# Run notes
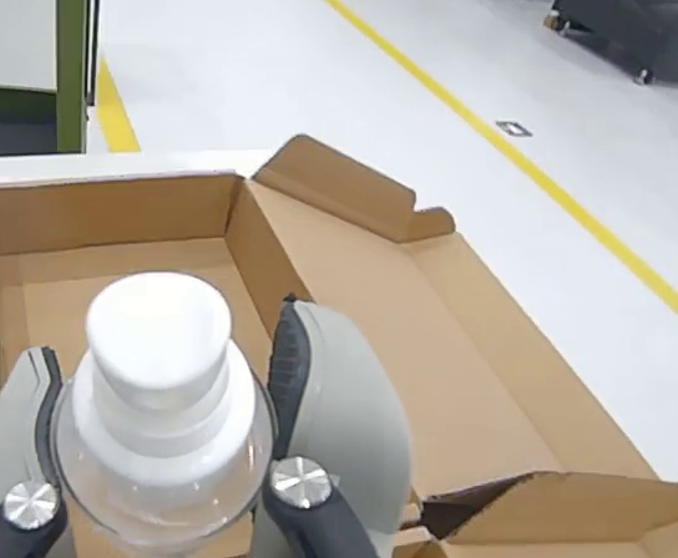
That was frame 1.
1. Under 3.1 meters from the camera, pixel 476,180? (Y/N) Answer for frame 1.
Y
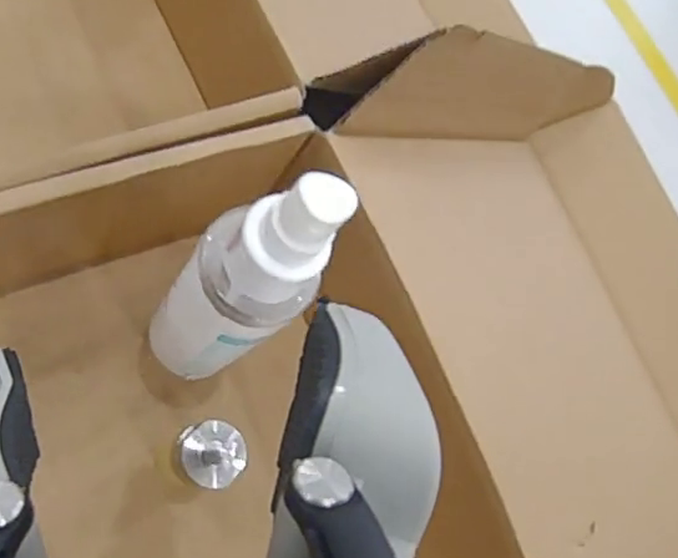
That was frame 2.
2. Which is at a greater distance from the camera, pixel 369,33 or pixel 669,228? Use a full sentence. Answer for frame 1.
Of the two, pixel 369,33 and pixel 669,228, the farther is pixel 369,33.
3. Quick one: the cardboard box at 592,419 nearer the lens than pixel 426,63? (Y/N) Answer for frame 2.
N
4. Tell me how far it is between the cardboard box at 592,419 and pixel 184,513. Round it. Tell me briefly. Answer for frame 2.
Straight-line distance, the cardboard box at 592,419 to pixel 184,513: 0.2 meters.
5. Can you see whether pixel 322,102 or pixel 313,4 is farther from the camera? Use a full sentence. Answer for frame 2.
Of the pair pixel 322,102 and pixel 313,4, the one farther out is pixel 313,4.
